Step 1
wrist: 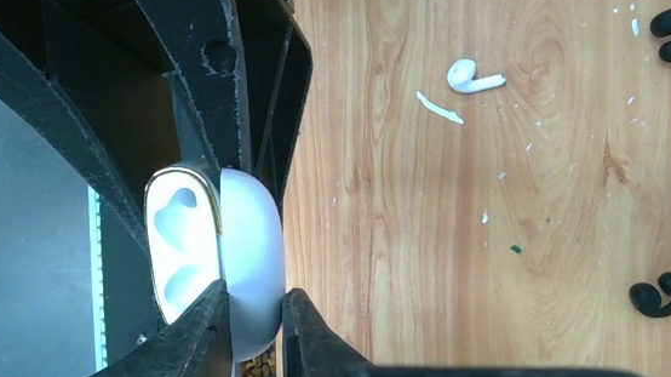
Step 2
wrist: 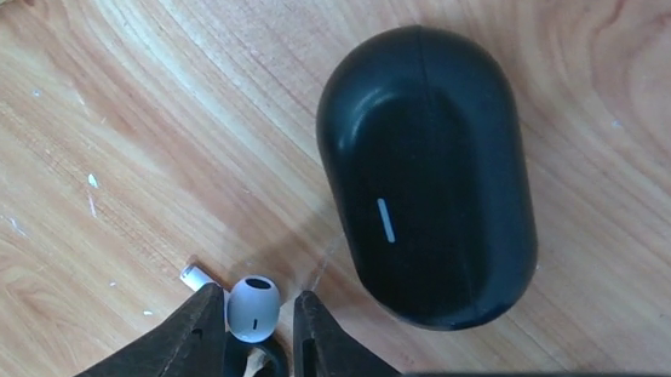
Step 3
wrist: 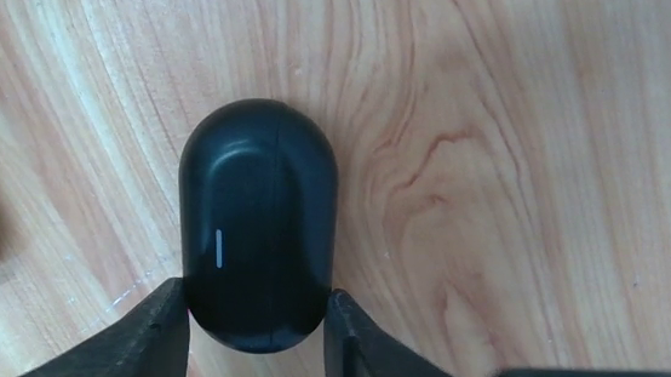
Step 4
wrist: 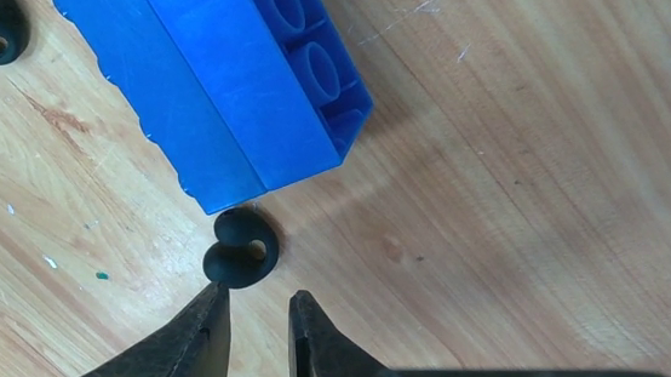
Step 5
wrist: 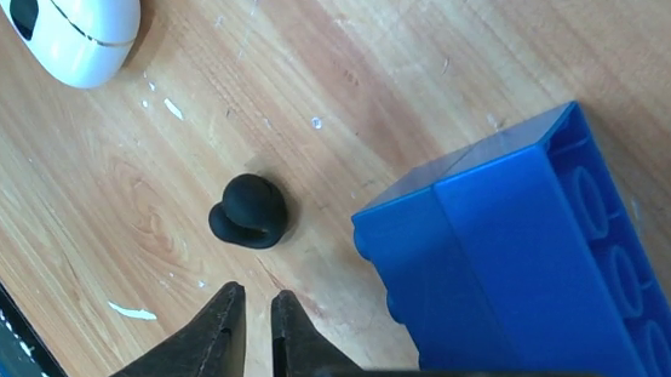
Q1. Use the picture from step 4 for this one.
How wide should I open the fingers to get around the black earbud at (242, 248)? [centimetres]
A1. 2 centimeters.

